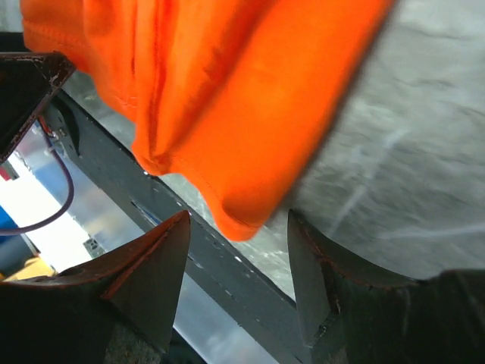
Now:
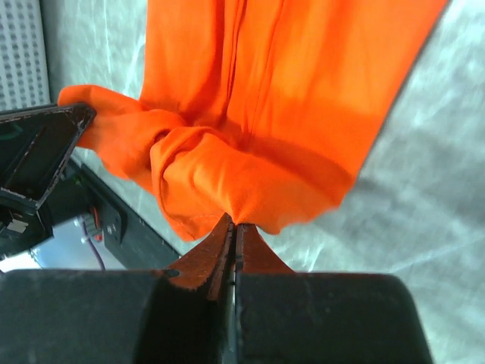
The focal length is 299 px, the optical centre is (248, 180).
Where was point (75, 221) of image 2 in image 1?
[33, 129]
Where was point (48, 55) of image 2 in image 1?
out of view
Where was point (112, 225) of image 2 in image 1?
[59, 129]
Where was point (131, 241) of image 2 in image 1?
[88, 149]
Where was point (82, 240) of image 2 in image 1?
[46, 152]
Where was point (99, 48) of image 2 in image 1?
out of view
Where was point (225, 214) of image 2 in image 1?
moved
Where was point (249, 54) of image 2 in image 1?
out of view
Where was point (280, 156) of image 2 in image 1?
out of view
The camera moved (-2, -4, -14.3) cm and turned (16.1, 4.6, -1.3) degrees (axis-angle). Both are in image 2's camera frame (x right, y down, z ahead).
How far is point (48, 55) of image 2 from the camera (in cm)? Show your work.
Match in image 1: out of view, so can't triangulate
Estimated depth ≈ 40.1 cm
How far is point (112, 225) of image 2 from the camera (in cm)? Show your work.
Match in image 1: (59, 129)
Lens distortion: small
Without the rotation = (59, 129) rotated by (-16.1, -4.6, 1.3) degrees = (26, 208)
Shift in x = 26 − 112 = -86 px
Pixels from centre = 26 − 248 = -222 px
Depth = (focal length × move right − pixels from centre × move ahead) / shift = (299 × (-2) − (-222) × (-14.3)) / (-86) = (-598 − 3174.6) / (-86) = -3772.6 / (-86) = 43.9 cm
